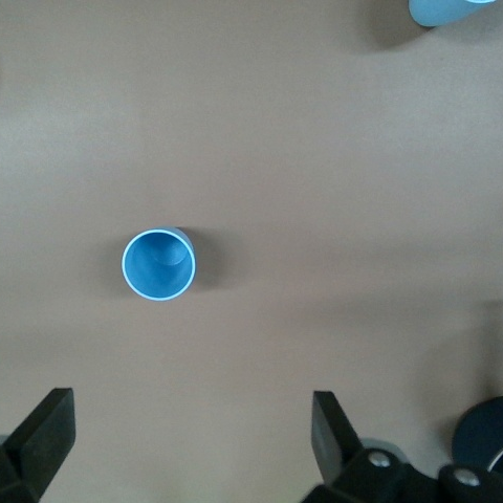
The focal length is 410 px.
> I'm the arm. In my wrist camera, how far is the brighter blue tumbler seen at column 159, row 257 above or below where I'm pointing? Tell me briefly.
Looks like 0.4 inches up.
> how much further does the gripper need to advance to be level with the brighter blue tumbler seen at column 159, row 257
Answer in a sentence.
The brighter blue tumbler seen at column 159, row 257 is 14.9 inches ahead.
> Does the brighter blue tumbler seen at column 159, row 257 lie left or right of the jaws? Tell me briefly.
From what I can see, left.
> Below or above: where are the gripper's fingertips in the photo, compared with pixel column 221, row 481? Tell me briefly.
The gripper's fingertips appear above pixel column 221, row 481 in the photo.
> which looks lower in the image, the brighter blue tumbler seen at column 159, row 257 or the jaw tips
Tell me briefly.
In the image, the jaw tips appear lower than the brighter blue tumbler seen at column 159, row 257.
